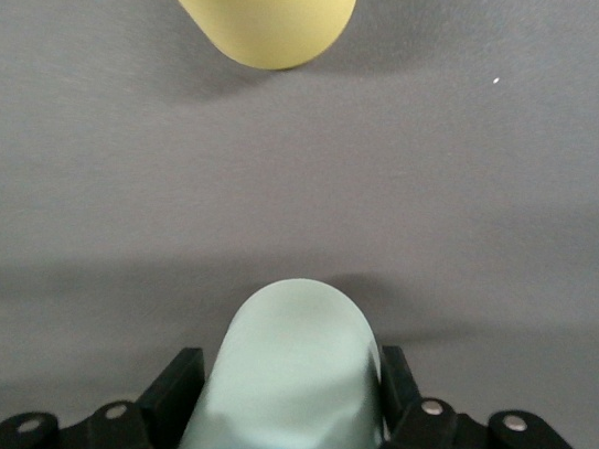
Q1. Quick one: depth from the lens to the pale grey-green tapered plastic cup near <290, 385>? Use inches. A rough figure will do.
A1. 5

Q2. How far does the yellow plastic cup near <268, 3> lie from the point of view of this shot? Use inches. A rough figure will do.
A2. 5

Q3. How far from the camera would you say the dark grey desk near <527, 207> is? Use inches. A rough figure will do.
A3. 8

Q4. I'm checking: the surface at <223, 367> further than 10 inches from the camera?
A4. No.

